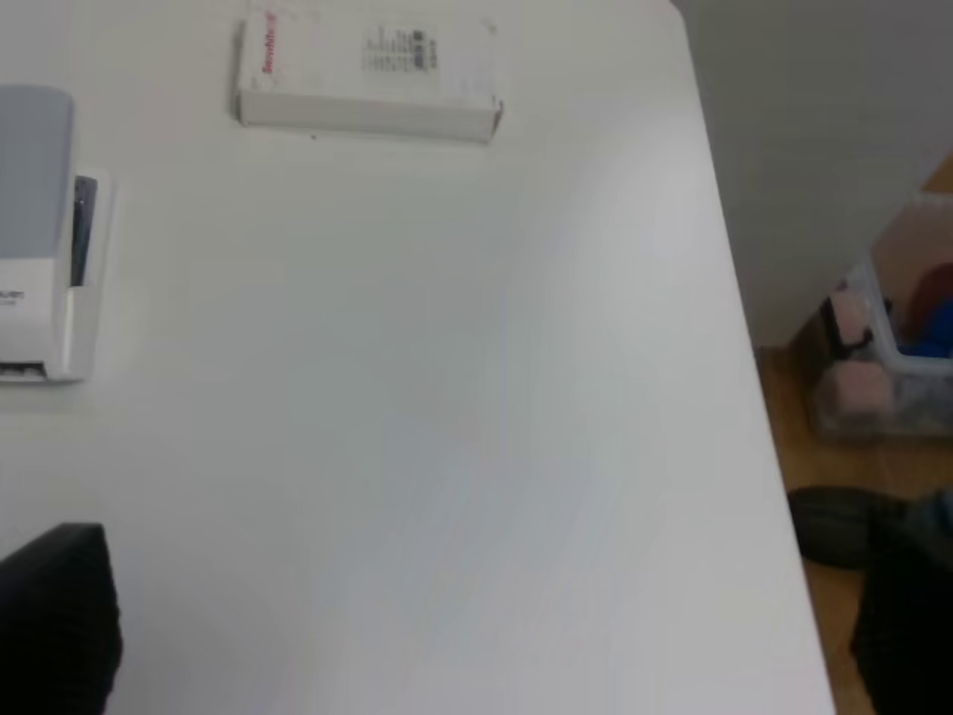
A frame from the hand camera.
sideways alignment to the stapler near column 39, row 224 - left by 19.3 centimeters
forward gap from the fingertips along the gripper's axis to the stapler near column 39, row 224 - 31.4 centimeters
